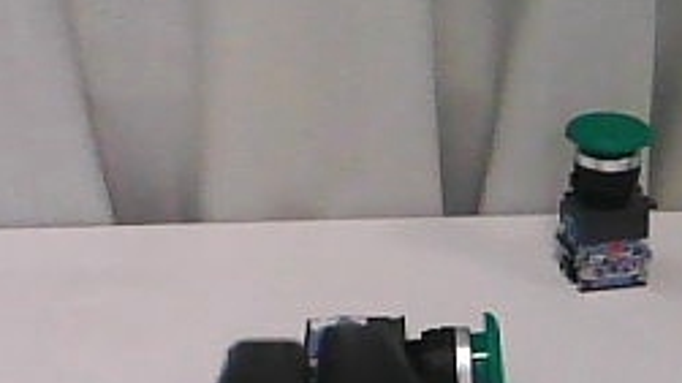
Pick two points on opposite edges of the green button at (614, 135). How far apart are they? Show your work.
True span ≈ 3.8 cm
Edges: (566, 135), (653, 135)
Span in pixels = 653 − 566 = 87 px
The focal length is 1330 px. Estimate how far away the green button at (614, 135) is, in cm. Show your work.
Distance from the camera = focal length × true span / span in pixels = 1330 × 3.8 / 87 = 58.1 cm
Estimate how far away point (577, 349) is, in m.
0.567
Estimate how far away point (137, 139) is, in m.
0.692
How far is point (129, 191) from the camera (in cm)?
70.3
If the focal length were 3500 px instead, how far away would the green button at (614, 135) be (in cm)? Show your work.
Distance from the camera = focal length × true span / span in pixels = 3500 × 3.8 / 87 = 152.9 cm
